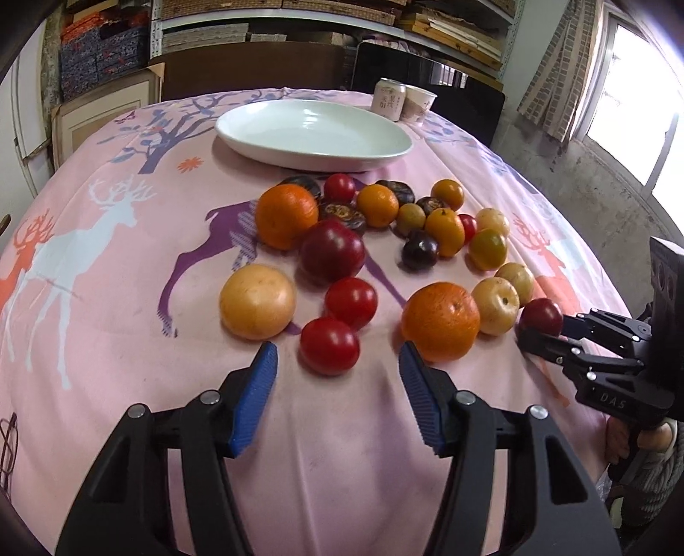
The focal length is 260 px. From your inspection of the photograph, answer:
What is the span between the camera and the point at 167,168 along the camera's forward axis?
0.786 feet

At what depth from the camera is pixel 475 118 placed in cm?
116.5

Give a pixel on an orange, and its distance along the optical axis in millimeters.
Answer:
[440, 320], 133 millimeters

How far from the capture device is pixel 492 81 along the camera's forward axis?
3.359ft

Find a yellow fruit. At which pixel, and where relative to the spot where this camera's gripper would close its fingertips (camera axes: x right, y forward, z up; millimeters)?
(256, 302), offset (-41, -3, 25)

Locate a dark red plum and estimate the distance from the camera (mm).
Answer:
(541, 316), 157 mm

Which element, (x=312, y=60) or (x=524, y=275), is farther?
(x=312, y=60)

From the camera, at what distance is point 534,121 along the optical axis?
96.0 cm

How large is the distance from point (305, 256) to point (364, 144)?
25.6 cm

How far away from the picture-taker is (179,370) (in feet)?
0.393

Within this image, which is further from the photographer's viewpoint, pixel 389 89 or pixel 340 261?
pixel 389 89

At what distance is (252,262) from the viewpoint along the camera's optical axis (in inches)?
6.95

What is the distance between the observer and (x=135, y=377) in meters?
0.110

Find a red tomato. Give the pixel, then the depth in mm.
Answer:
[328, 344], 125 mm

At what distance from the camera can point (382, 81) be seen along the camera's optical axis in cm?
41.4

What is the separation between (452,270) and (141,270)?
0.247 m

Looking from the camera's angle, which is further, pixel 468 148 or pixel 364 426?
pixel 468 148

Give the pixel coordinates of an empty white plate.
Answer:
[314,128]

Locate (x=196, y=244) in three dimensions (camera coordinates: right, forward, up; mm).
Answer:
(-107, 178, 28)

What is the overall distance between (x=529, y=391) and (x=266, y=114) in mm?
462

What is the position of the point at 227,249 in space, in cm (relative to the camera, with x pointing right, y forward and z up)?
(-8.1, 18.0, 2.4)

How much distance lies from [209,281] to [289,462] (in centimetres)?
12.1
